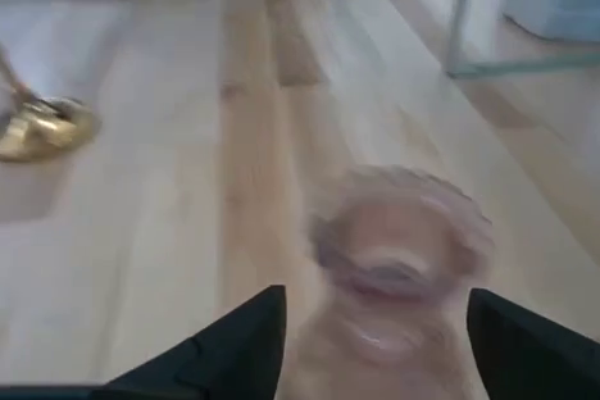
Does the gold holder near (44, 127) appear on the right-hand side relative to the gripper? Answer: no
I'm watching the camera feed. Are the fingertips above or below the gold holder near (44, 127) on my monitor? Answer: below
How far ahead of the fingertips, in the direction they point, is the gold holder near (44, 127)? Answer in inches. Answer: 6.8 in
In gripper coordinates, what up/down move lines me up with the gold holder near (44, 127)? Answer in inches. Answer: up by 1.1 in
